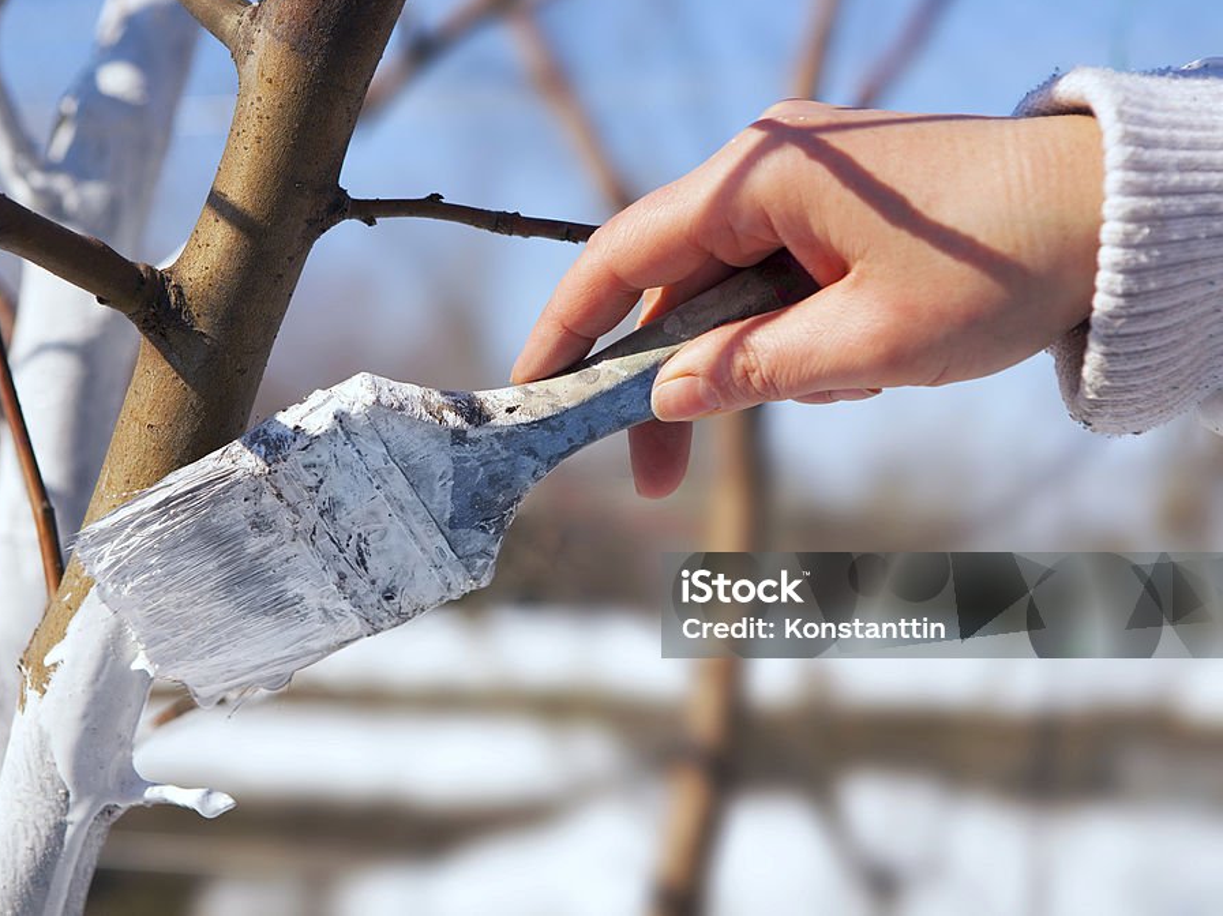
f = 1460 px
Of the paintbrush at [370, 502] and the tree branch at [11, 406], the one farther from the camera is the tree branch.
The estimated length of the paintbrush at [370, 502] is 18 centimetres.
To fit around the paintbrush at [370, 502], the fingers should spread 6 centimetres.
